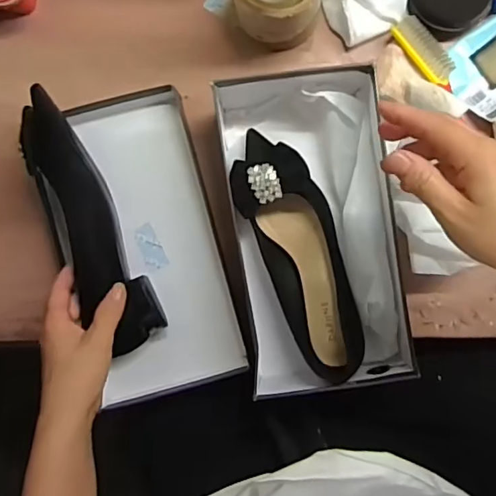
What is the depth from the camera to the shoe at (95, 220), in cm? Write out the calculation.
Opposite edges: (29, 90), (143, 343)
Actual size parallel to the image plane ~ 27.2 cm
Apparent size = sqrt((143 - 29)**2 + (343 - 90)**2) = 277 px
Focal length ~ 520 px
Distance from the camera = focal length * actual size / apparent size = 520 * 27.2 / 277 = 51.1 cm
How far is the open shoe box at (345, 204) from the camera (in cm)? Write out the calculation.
Opposite edges: (293, 71), (337, 388)
Actual size parallel to the image plane ~ 32.1 cm
Apparent size = sqrt((337 - 293)**2 + (388 - 71)**2) = 320 px
Distance from the camera = focal length * actual size / apparent size = 520 * 32.1 / 320 = 52.2 cm
